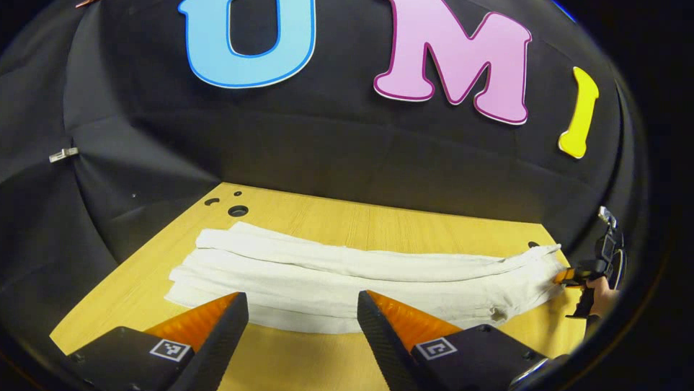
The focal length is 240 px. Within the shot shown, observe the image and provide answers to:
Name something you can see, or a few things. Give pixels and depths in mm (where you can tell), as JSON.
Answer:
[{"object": "cuffs", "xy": [201, 267], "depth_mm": 355}, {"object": "waist", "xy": [532, 271]}, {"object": "wooden table", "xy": [302, 390]}]

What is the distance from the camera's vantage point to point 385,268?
0.417 m

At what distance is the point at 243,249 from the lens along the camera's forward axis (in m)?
0.412

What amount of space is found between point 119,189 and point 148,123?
0.262 m

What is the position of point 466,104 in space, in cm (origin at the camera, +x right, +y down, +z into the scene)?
(25.5, -20.3, 39.6)

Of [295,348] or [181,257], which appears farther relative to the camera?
[181,257]

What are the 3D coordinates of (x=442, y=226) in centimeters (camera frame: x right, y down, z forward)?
(25.8, 9.3, 57.4)

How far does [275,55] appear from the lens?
1.150ft

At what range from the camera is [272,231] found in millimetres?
485

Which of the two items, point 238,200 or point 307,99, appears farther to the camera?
point 238,200

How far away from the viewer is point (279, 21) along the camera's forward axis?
30.1 centimetres

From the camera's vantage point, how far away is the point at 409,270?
41.7 cm

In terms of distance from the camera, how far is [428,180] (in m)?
0.538

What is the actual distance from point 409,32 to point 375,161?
0.327 m

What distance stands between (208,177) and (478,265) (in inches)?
30.90

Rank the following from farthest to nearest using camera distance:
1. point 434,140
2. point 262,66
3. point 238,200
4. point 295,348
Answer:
point 238,200
point 434,140
point 262,66
point 295,348

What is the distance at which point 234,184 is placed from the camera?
0.656 m

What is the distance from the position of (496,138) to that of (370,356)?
0.528 m
